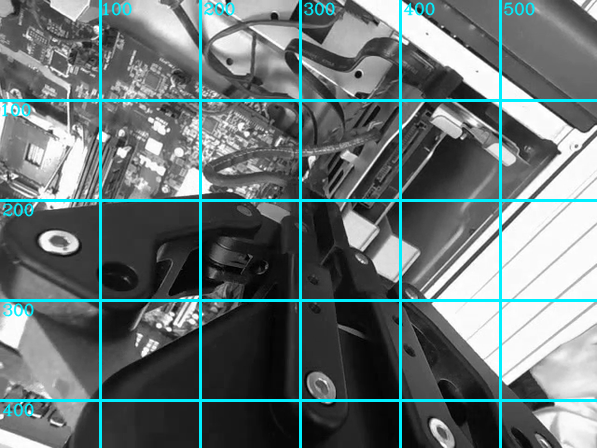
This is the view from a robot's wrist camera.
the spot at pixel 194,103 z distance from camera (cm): 32.3
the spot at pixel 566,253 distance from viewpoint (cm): 38.0
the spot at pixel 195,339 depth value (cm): 7.3
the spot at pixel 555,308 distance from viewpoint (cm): 41.2
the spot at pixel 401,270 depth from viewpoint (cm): 22.4
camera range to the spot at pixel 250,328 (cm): 8.2
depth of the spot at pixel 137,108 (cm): 32.8
